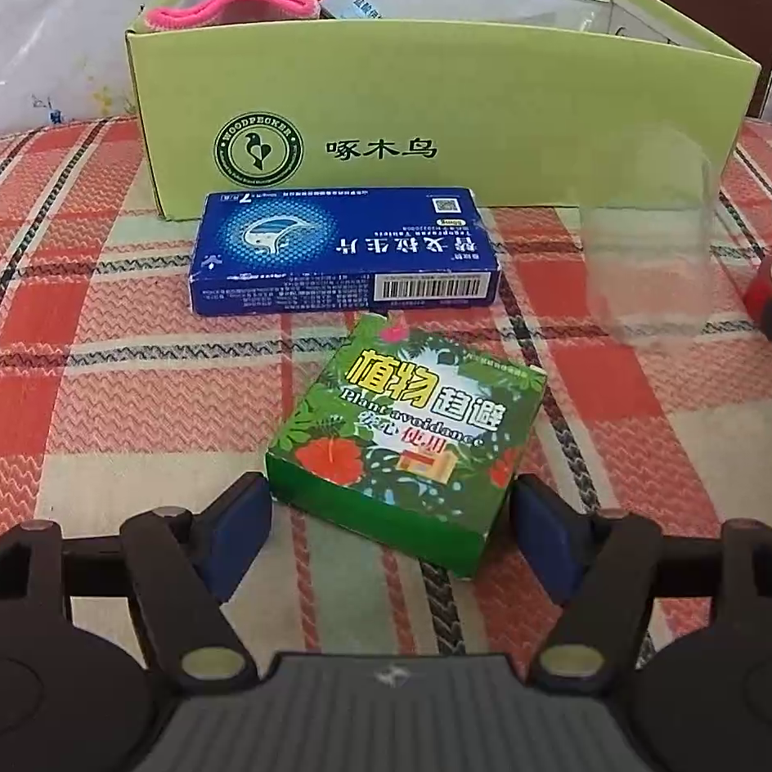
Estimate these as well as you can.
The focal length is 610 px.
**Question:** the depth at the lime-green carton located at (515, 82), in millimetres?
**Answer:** It's roughly 222 millimetres from the lens.

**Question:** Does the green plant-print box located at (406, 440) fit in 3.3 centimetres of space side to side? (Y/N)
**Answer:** N

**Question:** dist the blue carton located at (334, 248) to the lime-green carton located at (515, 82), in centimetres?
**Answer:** My estimate is 9.9 centimetres.

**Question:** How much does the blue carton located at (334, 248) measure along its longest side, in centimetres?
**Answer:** Around 10.7 centimetres, longest side.

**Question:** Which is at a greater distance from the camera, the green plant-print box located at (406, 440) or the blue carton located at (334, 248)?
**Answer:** Farther: the blue carton

